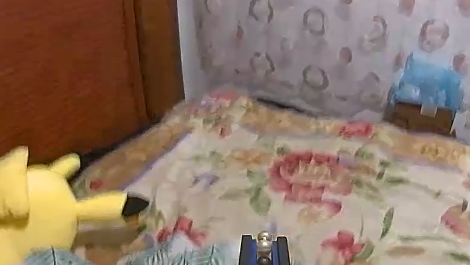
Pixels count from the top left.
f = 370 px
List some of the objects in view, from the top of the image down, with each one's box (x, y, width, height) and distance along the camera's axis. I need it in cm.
- blue plastic bag: [389, 53, 74, 59], 175.1 cm
- brown cardboard box: [385, 102, 71, 35], 167.5 cm

